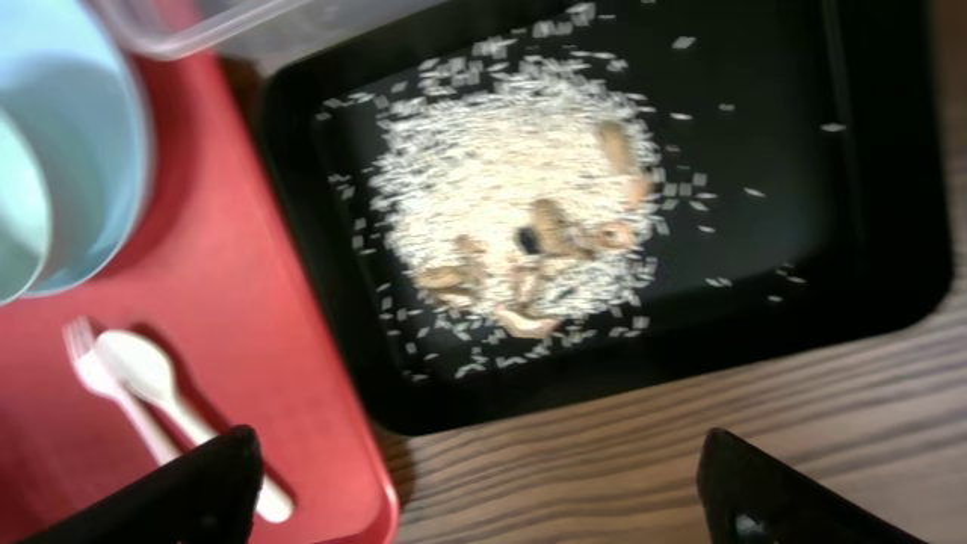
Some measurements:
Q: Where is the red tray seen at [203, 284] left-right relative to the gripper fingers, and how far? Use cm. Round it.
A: 16 cm to the left
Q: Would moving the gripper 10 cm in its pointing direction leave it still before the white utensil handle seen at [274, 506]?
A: Yes
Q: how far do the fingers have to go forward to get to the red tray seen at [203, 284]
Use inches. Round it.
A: ~7 in
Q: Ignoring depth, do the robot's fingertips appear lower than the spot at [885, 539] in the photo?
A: No
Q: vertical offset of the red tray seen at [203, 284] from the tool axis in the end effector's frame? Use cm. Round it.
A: 5 cm down
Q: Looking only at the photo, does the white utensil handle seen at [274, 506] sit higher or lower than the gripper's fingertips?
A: Lower
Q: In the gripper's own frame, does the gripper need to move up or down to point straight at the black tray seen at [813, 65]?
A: Up
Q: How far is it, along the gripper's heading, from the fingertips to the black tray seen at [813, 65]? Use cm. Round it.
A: ~17 cm
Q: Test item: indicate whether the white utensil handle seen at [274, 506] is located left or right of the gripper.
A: Left
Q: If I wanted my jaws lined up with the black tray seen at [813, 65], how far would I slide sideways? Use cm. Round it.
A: 15 cm to the right
